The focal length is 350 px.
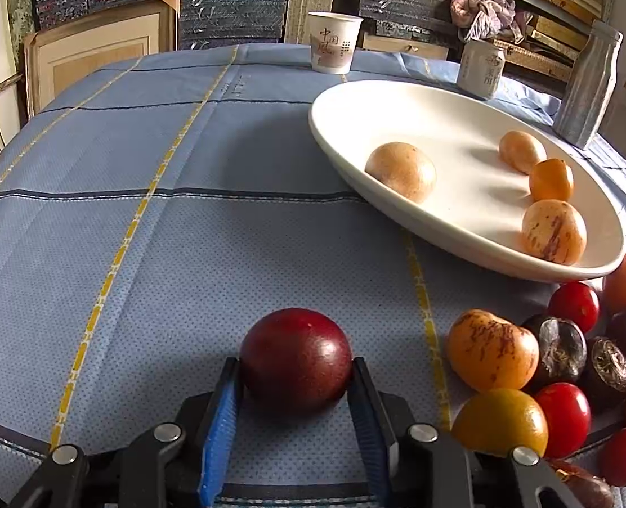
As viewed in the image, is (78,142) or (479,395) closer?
(479,395)

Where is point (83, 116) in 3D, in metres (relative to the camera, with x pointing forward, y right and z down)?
(0.291, -0.241, -0.155)

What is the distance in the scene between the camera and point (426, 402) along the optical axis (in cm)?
12.7

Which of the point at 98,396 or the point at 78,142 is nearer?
the point at 98,396

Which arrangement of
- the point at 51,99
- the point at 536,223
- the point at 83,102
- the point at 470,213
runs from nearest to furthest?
1. the point at 536,223
2. the point at 470,213
3. the point at 83,102
4. the point at 51,99

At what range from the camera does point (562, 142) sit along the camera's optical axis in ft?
1.306

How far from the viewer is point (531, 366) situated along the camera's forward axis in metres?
0.108

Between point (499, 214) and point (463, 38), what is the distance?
4.024ft

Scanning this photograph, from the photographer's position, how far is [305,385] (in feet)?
0.324

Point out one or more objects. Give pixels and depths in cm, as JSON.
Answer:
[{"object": "dark red round fruit", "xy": [296, 350], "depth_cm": 10.1}]

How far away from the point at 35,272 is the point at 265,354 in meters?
0.151

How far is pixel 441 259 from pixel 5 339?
0.238 metres

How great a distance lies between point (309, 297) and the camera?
0.159m

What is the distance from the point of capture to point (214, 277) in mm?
163

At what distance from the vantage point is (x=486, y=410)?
9.6 cm

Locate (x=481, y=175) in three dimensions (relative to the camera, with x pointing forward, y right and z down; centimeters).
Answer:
(24.8, 13.3, -6.4)

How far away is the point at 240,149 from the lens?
249 mm

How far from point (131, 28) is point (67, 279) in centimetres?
120.6
